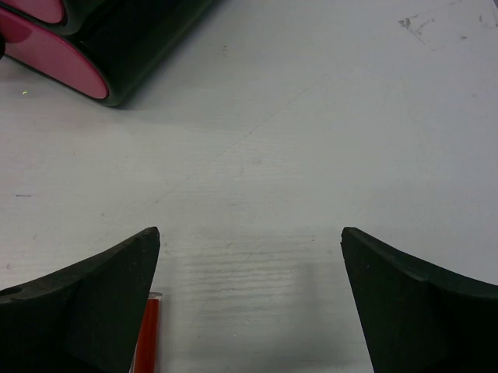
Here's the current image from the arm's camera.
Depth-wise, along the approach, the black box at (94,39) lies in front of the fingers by 103 mm.
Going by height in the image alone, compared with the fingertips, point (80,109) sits higher.
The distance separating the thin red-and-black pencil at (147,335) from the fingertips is 78 mm.
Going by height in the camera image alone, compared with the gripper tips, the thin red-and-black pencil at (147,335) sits lower.
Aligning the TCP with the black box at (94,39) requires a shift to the left.
